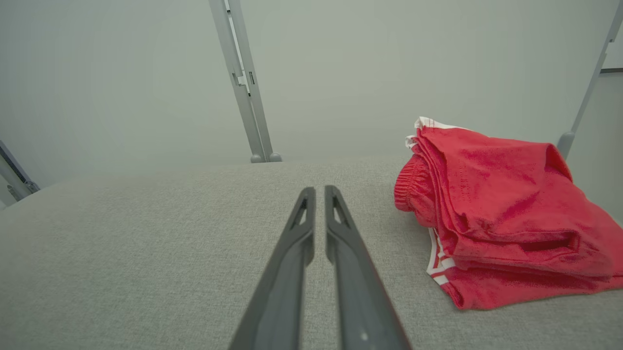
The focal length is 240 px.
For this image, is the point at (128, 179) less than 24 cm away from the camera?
no
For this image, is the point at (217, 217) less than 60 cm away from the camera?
yes
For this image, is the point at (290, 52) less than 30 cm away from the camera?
no
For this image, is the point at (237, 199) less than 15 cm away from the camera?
no
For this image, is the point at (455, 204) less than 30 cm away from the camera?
yes
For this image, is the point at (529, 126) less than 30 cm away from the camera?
no
